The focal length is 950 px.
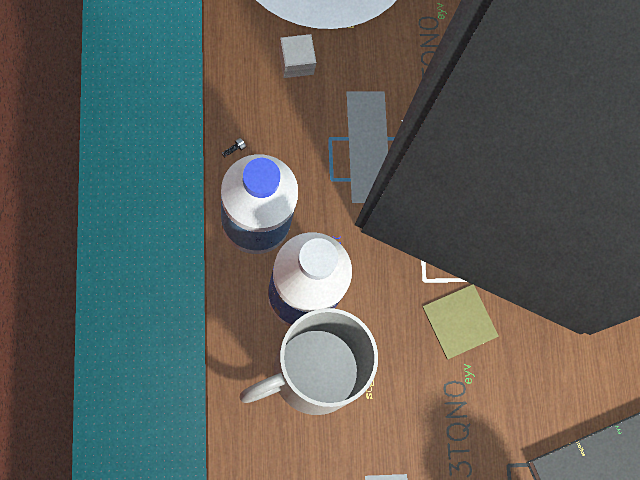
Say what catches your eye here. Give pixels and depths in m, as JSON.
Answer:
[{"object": "bottle", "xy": [308, 276], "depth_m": 0.728}]

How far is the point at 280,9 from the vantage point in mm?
926

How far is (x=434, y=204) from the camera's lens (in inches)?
29.26

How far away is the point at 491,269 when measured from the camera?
2.719 ft

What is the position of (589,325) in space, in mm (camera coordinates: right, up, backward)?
(243, -77, -854)

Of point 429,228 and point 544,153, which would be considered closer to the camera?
point 544,153

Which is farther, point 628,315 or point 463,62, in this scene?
point 628,315

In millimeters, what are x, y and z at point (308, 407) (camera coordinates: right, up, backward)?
(-10, -139, -786)

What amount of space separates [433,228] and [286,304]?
13.9 centimetres

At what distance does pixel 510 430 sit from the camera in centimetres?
86.3

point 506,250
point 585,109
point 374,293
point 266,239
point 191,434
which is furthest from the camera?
point 191,434

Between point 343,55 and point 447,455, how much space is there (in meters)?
0.397

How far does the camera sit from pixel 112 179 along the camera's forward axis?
1808 mm

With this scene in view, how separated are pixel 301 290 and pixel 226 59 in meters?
0.288

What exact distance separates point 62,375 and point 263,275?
83.0 cm

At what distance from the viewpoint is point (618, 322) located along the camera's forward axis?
82.3 centimetres

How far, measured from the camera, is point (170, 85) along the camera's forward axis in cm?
186.6

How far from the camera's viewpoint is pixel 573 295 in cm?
79.8
